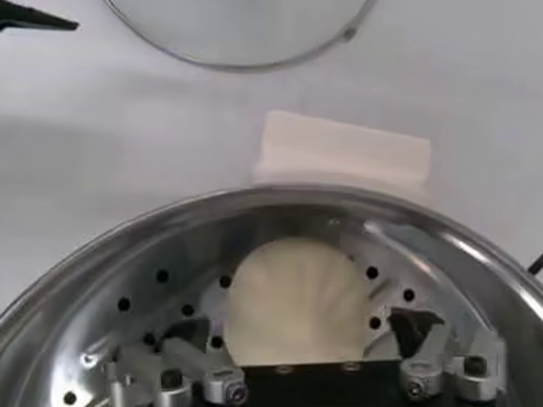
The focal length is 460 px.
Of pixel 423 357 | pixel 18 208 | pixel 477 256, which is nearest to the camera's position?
pixel 423 357

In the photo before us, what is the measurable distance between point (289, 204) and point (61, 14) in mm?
305

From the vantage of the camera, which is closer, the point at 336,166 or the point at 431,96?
the point at 336,166

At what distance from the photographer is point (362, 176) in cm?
20.5

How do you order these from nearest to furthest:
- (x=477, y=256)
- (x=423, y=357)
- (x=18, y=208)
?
(x=423, y=357) → (x=477, y=256) → (x=18, y=208)

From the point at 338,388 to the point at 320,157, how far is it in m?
0.098

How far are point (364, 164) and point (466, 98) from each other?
264mm

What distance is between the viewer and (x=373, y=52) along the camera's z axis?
0.411 metres

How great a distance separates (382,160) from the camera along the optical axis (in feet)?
0.678

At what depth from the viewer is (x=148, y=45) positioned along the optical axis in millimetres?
398

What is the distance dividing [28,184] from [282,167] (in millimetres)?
274

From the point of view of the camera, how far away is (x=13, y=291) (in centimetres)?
37.5

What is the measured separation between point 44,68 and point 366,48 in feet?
0.909

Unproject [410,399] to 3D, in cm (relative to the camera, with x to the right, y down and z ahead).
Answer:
(4.4, 6.2, 14.4)

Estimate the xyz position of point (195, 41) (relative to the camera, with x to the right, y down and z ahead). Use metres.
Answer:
(-0.064, -0.137, 0.397)

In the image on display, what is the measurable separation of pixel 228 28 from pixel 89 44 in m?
0.118

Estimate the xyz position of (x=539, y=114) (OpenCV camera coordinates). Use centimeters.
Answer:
(24.9, -8.2, 42.5)

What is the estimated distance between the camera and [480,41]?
1.384ft

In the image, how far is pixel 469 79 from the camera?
419mm

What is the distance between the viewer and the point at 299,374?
15.7 cm

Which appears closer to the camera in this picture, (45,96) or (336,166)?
(336,166)

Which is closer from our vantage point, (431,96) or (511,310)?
(511,310)

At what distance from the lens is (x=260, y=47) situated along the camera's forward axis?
1.317 feet
